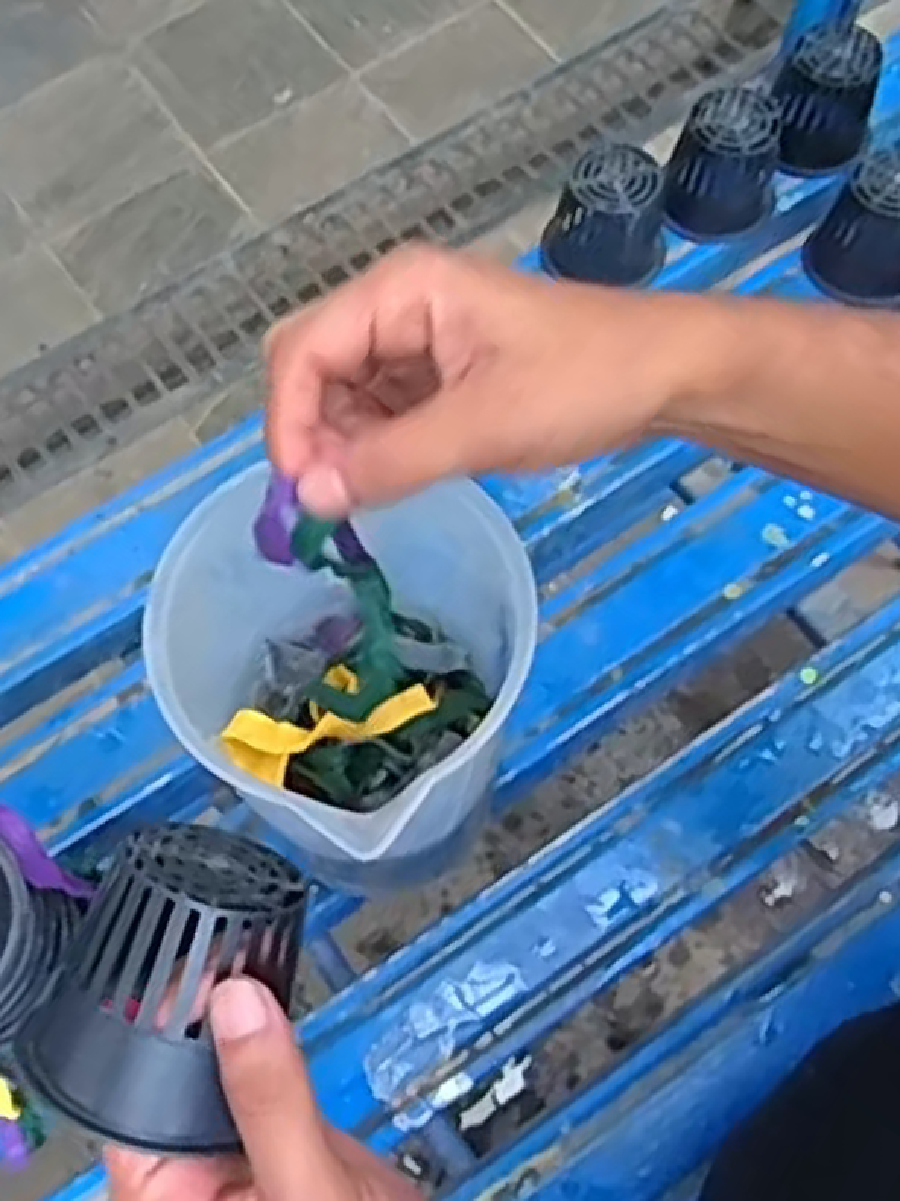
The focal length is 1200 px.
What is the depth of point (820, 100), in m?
0.733
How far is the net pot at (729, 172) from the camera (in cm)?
75.7
